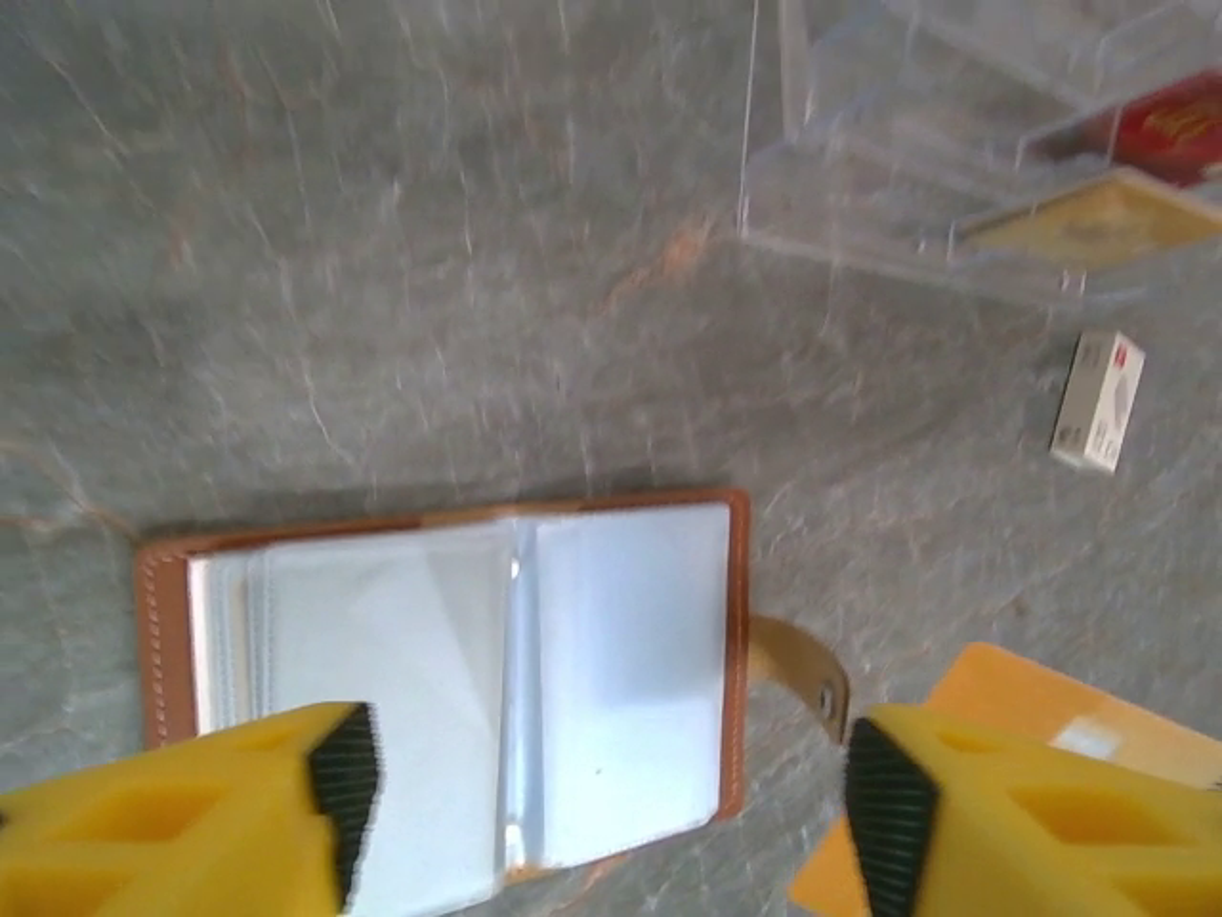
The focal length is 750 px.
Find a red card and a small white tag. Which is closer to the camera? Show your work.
Red card: at (1165, 125), depth ≈ 23.4 cm
Small white tag: at (1098, 402), depth ≈ 31.7 cm
Compare the depths: 23.4 < 31.7
Closer: red card
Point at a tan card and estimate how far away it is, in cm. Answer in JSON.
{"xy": [1108, 220], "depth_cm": 25.2}
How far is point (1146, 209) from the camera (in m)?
0.247
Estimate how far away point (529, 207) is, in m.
0.185
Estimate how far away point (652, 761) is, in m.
0.205
